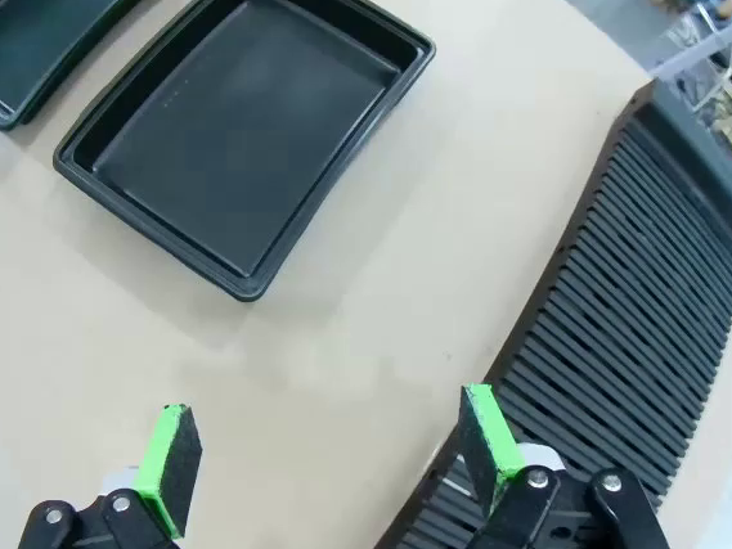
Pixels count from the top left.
Q: Say which is nearer to the lens: the black ribbed rack near [633, 314] or the point at [288, 481].
A: The point at [288, 481]
Q: Say which is nearer to the lens: the point at [25, 462] or the point at [723, 233].
A: The point at [25, 462]
Q: Say which is nearer to the lens: the point at [162, 244] or the point at [564, 93].
A: The point at [162, 244]
